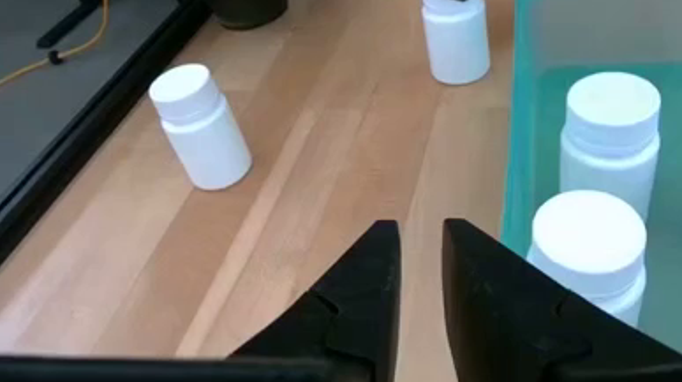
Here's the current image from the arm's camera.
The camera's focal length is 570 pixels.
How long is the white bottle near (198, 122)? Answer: 7.8 cm
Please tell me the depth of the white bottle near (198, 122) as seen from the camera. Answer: 32.7 cm
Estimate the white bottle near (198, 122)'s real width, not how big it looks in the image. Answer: 3.9 cm
